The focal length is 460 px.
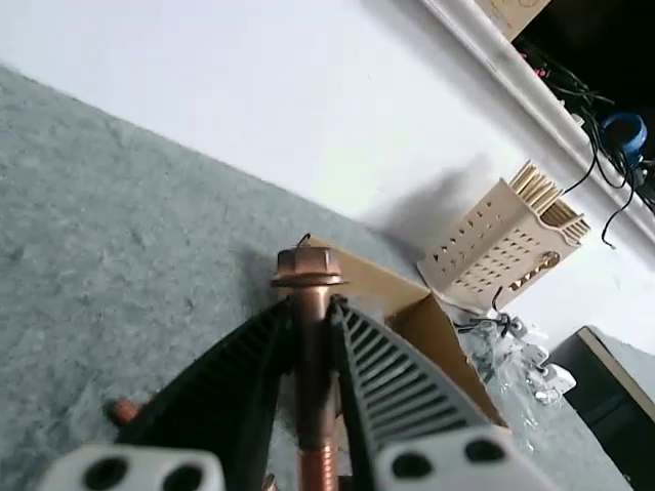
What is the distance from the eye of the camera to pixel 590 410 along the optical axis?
1158mm

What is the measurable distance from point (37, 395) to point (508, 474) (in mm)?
196

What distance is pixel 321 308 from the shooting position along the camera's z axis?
114 mm

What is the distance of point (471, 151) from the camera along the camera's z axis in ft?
2.00

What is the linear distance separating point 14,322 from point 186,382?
6.43 inches

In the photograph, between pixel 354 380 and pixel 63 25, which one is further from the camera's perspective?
pixel 63 25

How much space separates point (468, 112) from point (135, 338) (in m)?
0.47

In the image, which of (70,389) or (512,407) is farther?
(512,407)

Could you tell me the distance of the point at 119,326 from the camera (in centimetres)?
24.6

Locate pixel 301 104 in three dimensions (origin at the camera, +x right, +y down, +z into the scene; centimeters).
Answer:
(-2.6, -14.4, 47.2)

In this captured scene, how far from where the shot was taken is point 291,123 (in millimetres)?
482

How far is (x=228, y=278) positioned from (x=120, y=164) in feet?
0.41

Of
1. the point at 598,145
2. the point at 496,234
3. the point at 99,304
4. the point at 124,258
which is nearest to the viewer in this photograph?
the point at 99,304

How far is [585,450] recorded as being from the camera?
0.53 meters

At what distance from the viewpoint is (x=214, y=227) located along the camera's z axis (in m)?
0.38

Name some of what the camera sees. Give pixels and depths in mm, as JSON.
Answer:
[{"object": "copper bolt", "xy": [306, 269], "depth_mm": 110}]

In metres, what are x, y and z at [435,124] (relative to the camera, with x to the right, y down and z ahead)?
(0.130, -0.146, 0.558)

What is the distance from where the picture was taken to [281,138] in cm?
48.9
